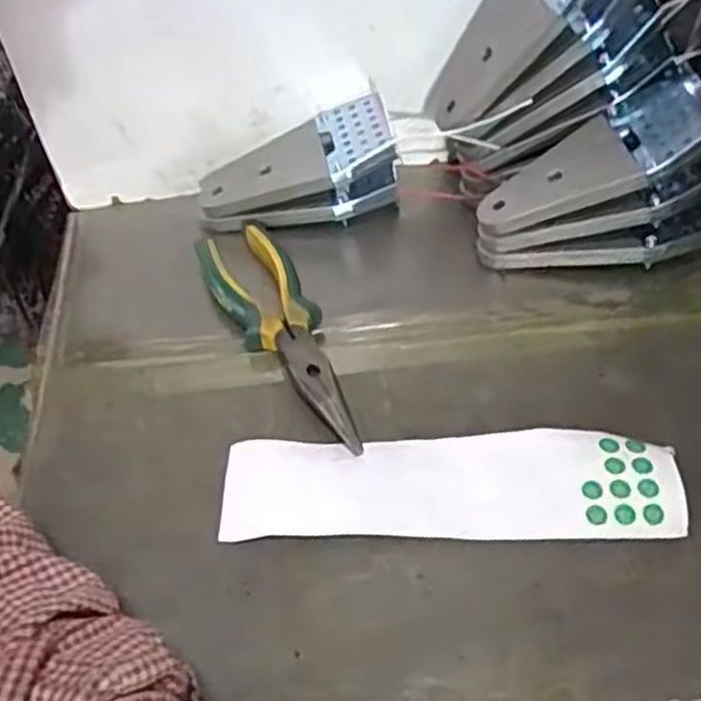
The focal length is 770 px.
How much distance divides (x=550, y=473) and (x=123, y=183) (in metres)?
0.370

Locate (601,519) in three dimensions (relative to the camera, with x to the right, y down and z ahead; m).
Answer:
(0.118, 0.080, 0.363)

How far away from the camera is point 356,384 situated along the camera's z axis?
43.9cm

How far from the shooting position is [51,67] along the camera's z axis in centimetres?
50.5

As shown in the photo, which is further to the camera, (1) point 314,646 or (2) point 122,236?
(2) point 122,236

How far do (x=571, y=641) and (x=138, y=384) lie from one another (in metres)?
0.269

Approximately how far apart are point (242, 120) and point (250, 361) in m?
0.204

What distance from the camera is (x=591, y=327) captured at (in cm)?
45.9

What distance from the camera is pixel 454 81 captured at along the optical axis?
0.501 m

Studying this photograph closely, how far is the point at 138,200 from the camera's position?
22.48 inches

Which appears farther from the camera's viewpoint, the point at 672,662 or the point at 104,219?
the point at 104,219

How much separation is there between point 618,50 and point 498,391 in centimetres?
21.5

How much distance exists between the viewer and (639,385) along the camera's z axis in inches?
16.85

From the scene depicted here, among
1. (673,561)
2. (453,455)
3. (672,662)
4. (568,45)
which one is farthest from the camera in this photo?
(568,45)

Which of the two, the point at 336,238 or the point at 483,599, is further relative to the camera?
the point at 336,238

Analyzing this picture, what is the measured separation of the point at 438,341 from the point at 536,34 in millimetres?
181

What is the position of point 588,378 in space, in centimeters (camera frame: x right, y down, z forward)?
(13.1, 1.6, 42.9)

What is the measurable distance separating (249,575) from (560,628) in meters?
0.143

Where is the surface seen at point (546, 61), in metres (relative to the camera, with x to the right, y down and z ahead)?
(0.114, -0.168, 0.464)

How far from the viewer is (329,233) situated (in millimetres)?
534

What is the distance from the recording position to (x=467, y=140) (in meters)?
0.502

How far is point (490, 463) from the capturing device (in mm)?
389

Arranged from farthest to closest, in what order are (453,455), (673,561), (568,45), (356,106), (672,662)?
(356,106)
(568,45)
(453,455)
(673,561)
(672,662)
